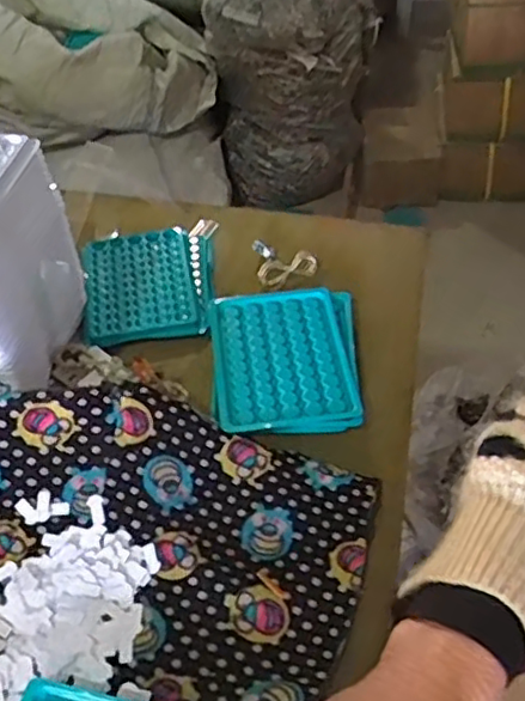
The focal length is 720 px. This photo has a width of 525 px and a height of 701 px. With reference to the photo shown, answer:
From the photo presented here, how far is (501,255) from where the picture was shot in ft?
6.29

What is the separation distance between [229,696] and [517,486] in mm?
184

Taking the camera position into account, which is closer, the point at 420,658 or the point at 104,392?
the point at 420,658

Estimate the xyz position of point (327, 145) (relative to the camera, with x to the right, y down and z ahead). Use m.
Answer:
(0.169, -0.537, 1.855)

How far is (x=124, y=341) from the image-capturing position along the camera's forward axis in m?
0.56

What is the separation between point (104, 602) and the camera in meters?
0.42

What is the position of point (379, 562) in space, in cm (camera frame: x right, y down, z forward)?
(7.0, 12.7, 43.4)

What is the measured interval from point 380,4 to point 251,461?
2.57m

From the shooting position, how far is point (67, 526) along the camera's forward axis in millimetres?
439

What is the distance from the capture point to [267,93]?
5.753ft

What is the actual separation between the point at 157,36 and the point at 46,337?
1.54 meters

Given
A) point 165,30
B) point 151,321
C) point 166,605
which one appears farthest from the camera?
point 165,30

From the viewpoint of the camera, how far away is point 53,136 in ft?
5.53

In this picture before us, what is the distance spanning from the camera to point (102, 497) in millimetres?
445

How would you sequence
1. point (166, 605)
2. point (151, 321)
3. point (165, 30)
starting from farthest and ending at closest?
point (165, 30), point (151, 321), point (166, 605)

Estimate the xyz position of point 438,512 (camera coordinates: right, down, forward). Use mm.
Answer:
(260, 238, 1067)

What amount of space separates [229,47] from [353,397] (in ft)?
4.76

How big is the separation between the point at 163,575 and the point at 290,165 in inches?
60.60

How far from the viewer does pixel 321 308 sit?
565mm

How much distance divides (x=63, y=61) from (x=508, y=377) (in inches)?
45.14

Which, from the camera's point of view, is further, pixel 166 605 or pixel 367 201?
pixel 367 201

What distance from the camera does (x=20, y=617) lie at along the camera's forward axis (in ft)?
1.35

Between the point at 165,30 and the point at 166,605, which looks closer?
the point at 166,605
